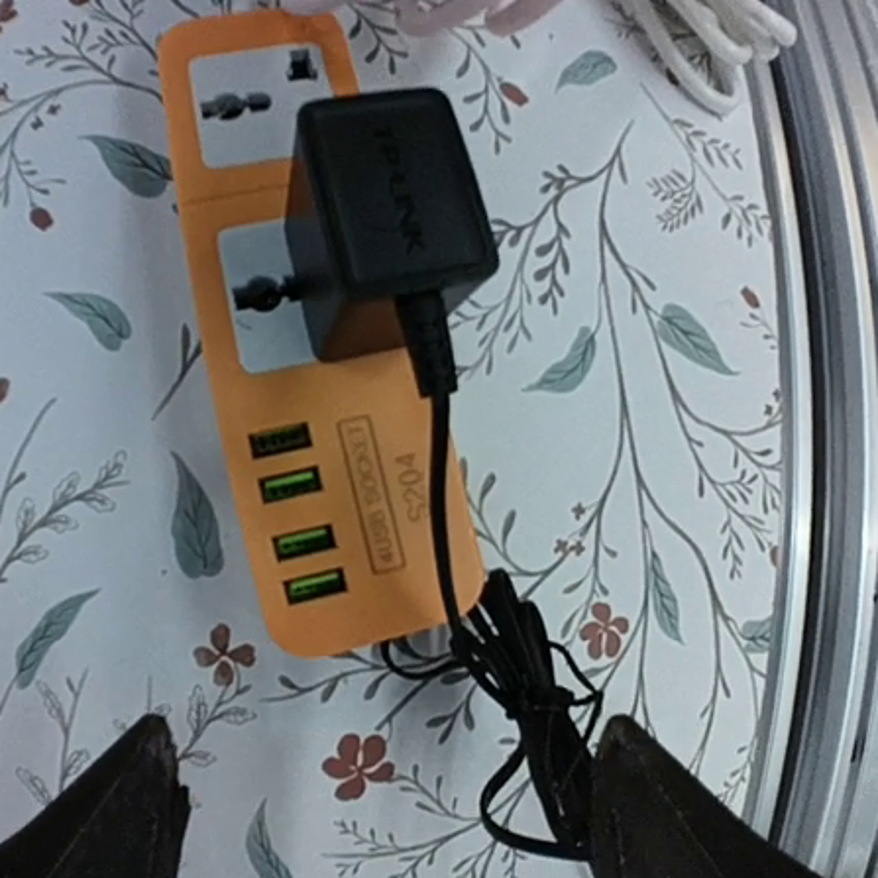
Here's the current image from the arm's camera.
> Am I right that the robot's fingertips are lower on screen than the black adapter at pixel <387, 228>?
Yes
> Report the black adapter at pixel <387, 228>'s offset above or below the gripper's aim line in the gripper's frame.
Up: 0.070 metres
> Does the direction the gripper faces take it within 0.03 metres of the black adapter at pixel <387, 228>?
No
